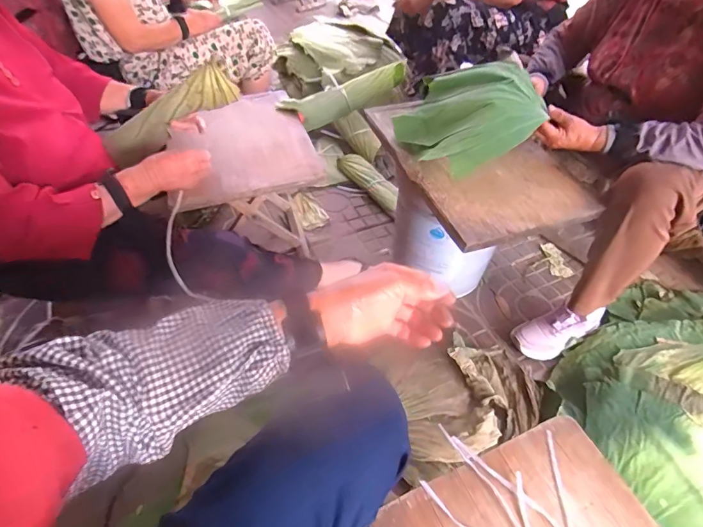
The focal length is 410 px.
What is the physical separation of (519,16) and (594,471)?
1354 millimetres

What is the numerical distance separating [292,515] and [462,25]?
1.357 meters

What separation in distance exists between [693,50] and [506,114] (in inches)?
13.24

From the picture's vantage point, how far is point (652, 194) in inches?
26.85

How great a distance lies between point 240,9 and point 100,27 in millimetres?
455

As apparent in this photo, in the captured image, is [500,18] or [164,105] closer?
[164,105]

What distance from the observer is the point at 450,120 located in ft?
2.703

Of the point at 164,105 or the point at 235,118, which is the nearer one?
the point at 164,105

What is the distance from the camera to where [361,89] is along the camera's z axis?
1030 millimetres

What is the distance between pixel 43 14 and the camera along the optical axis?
4.851 ft

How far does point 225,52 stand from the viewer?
128.5 cm

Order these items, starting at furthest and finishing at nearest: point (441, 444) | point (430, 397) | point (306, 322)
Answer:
1. point (430, 397)
2. point (441, 444)
3. point (306, 322)

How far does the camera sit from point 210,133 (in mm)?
931

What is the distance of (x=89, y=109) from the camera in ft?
3.062

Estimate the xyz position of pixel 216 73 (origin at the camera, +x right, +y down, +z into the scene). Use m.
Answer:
(-0.252, -0.355, 0.758)

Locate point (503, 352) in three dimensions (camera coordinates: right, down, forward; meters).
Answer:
(0.348, 0.205, 0.929)

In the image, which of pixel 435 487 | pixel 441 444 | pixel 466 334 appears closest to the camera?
pixel 435 487

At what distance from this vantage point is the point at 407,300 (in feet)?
1.501

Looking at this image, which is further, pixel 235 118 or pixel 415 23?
pixel 415 23

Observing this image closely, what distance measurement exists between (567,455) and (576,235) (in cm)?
87.8

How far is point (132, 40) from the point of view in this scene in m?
1.132

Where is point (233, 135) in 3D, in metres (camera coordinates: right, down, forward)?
(-0.280, -0.305, 0.965)

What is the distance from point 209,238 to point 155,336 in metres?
0.460
